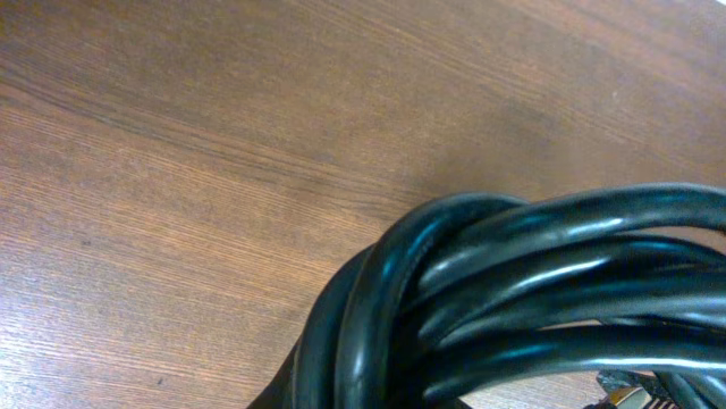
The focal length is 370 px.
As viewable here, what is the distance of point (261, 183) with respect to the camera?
0.328 m

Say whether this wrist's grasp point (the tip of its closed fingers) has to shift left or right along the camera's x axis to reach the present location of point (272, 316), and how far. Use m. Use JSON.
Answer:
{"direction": "left", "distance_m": 0.078}

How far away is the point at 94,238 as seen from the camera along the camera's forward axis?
0.958ft

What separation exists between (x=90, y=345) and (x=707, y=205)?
0.368 metres

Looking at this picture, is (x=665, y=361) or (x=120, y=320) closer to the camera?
(x=665, y=361)

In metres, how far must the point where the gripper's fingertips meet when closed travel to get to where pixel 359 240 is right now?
0.248

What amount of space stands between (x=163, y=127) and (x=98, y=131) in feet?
0.164

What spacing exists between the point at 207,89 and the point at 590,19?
0.443 meters

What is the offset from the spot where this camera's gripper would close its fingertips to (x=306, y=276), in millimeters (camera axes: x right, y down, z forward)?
(-50, 30, 234)

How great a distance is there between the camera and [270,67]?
0.340 meters

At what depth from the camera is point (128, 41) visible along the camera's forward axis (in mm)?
313

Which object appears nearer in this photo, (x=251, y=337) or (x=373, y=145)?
(x=251, y=337)

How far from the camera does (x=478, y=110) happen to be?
1.275ft

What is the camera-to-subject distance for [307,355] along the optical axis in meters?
0.069

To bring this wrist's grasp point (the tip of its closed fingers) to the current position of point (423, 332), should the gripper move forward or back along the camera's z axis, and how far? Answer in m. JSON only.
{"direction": "back", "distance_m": 0.021}

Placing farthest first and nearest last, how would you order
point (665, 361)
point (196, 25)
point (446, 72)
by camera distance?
point (446, 72), point (196, 25), point (665, 361)

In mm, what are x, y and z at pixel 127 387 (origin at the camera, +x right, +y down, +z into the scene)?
(-186, 144, 287)

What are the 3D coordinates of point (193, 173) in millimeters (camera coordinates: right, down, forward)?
(-146, -27, 315)

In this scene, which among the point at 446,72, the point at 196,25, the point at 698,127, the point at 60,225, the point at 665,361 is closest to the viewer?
the point at 665,361

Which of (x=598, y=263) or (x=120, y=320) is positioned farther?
(x=120, y=320)

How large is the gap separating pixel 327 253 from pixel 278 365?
0.339ft

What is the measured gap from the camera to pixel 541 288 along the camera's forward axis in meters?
0.075

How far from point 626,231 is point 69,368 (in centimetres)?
36.6

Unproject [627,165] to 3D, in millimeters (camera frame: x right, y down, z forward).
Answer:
(310, -47, 429)

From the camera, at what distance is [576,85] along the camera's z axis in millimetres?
423

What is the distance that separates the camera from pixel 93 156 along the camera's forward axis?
0.977 feet

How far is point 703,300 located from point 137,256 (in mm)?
339
